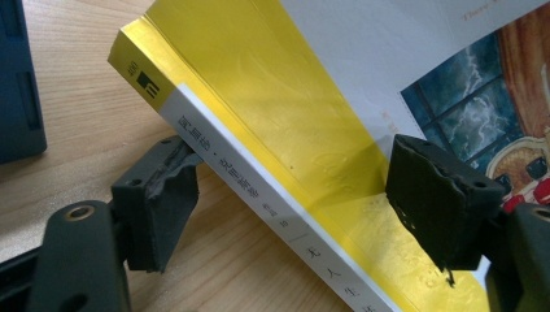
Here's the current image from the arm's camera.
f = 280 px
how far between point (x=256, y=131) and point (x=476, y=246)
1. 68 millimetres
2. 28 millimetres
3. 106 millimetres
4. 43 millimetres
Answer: 1
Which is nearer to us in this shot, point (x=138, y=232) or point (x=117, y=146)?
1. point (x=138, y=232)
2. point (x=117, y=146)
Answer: 1
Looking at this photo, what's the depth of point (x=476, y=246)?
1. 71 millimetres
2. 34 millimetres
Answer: 1
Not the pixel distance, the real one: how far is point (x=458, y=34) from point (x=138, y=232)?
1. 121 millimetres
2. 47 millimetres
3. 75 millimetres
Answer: 1
